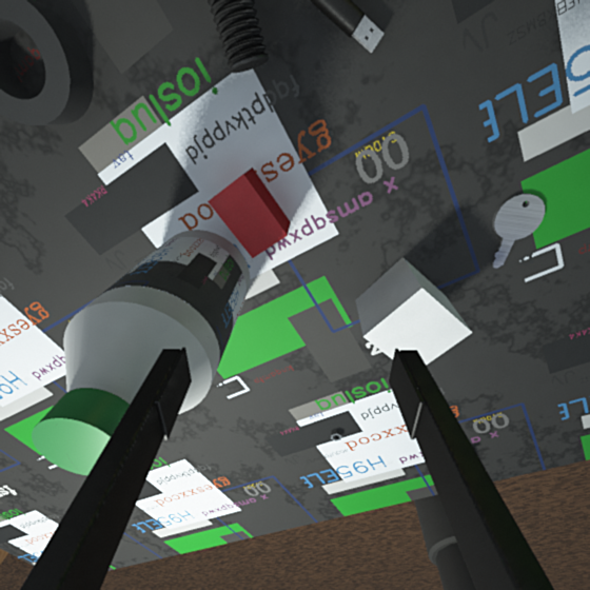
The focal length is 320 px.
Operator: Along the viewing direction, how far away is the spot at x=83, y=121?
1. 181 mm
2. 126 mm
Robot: 1. 181 mm
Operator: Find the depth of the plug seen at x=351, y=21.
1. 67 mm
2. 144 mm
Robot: 2. 144 mm
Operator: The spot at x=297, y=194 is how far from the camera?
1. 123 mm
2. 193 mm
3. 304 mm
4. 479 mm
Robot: 2. 193 mm
